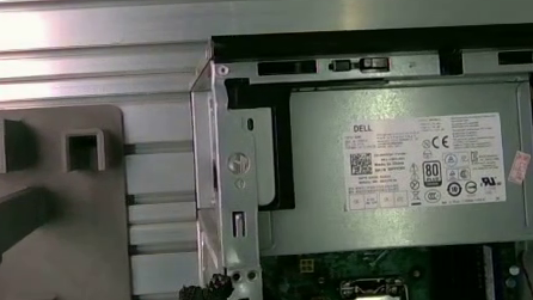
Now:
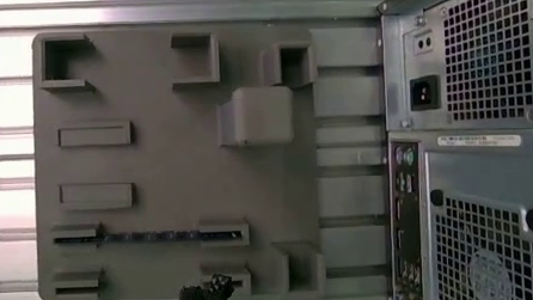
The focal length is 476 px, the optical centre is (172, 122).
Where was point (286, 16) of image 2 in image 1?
[98, 93]
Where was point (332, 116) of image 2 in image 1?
[148, 193]
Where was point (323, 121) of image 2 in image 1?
[138, 198]
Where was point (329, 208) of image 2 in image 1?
[144, 285]
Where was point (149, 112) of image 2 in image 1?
out of view
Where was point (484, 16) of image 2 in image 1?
hidden
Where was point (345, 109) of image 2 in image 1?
[160, 186]
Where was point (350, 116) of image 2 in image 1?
[165, 192]
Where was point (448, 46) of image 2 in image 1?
hidden
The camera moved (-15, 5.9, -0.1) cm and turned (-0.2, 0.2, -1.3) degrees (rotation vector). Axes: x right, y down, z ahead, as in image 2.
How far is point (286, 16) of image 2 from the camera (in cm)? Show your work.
Same point in image 1: (98, 93)
Lens distortion: small
Without the rotation = (98, 93) rotated by (0.2, -0.2, 1.3) degrees = (97, 90)
Disparity in x = 97 − 286 = -189 px
Pixels from centre = 97 − 172 = -75 px
Depth = (focal length × move right − pixels from centre × move ahead) ÷ disparity = (476 × (-15) − (-75) × (-0.1)) ÷ (-189) = (-7140 − 7.5) ÷ (-189) = -7147.5 ÷ (-189) = 37.8 cm
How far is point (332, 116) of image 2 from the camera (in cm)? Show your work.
Same point in image 1: (148, 193)
Lens distortion: small
Without the rotation = (148, 193) rotated by (0.2, -0.2, 1.3) degrees = (145, 191)
Disparity in x = 145 − 332 = -187 px
Pixels from centre = 145 − 172 = -27 px
Depth = (focal length × move right − pixels from centre × move ahead) ÷ disparity = (476 × (-15) − (-27) × (-0.1)) ÷ (-187) = (-7140 − 2.7) ÷ (-187) = -7142.7 ÷ (-187) = 38.2 cm
